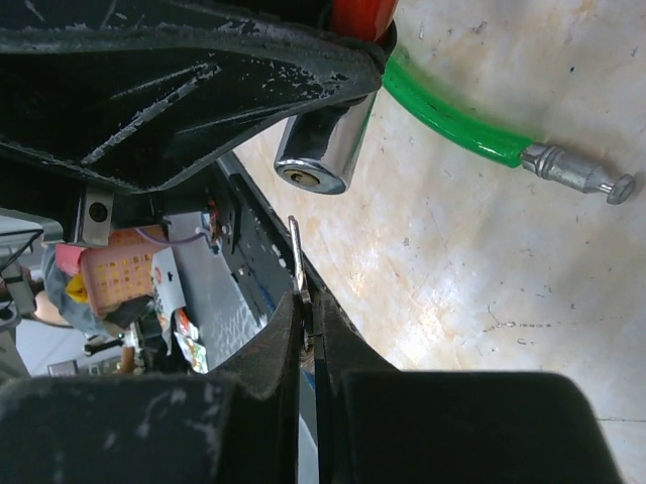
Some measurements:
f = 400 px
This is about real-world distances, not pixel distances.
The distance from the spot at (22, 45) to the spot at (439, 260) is 16.9 cm.
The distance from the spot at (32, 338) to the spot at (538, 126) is 372.9 cm.
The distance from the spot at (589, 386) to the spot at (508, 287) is 4.4 cm.
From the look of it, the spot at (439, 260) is 19.0 cm from the camera.
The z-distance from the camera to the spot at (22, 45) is 6.8 cm.
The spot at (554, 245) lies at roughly 14.0 cm from the camera.
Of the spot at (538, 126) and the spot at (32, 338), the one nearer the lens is the spot at (538, 126).
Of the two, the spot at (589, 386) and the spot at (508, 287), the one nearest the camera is the spot at (589, 386).
